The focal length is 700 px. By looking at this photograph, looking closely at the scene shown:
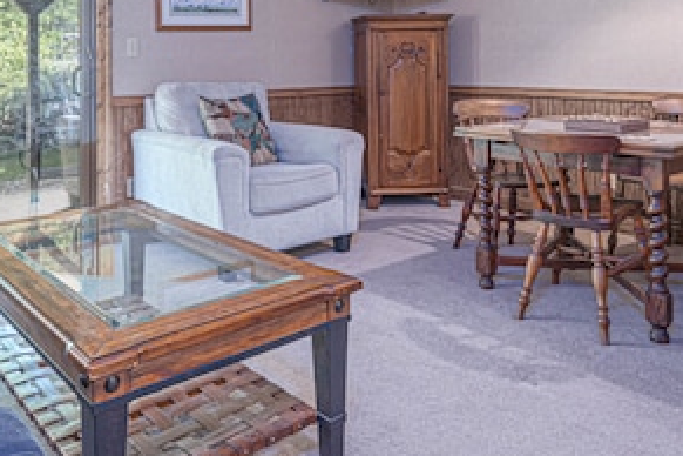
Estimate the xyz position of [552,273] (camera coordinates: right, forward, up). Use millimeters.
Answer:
(966, 3488, -194)

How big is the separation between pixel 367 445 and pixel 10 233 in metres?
1.27

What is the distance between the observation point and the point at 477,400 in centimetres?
227

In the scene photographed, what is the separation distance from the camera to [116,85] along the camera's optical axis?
3948 millimetres

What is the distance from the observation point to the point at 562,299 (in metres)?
3.19

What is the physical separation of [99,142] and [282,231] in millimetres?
1278

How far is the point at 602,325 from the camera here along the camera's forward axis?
2755 mm

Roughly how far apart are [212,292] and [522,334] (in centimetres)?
144

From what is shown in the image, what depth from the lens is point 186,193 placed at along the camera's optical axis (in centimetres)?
350

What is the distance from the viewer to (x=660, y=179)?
8.83 ft

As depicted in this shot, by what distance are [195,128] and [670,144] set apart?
91.5 inches

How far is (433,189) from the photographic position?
5026 mm

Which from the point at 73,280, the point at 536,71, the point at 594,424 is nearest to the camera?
the point at 73,280

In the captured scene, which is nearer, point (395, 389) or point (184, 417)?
point (184, 417)

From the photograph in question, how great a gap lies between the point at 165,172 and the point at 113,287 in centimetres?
190

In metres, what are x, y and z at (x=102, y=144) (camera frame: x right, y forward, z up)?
(-1.40, 3.94, 0.49)

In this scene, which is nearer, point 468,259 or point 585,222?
point 585,222

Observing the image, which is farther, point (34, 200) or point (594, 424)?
point (34, 200)

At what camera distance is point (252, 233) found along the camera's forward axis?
11.3ft

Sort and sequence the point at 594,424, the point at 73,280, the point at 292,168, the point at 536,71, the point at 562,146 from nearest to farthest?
the point at 73,280, the point at 594,424, the point at 562,146, the point at 292,168, the point at 536,71

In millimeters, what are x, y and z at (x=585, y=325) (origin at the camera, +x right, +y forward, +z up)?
(918, 2907, -356)

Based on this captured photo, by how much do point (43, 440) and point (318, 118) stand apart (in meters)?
3.66

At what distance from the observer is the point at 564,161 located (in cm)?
281
